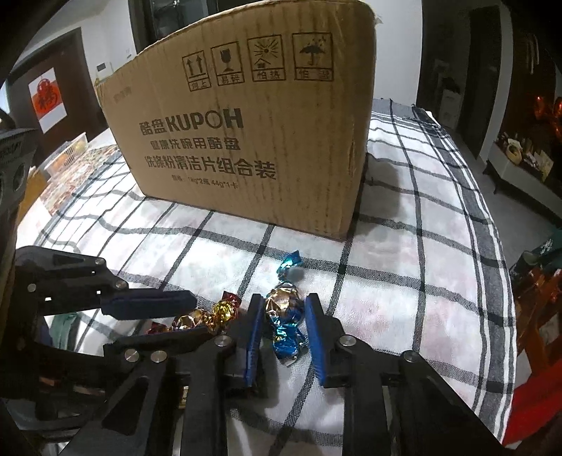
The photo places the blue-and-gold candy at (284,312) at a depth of 0.110 meters.
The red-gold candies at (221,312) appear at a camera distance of 0.116 meters.
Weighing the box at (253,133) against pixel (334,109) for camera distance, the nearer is pixel (334,109).
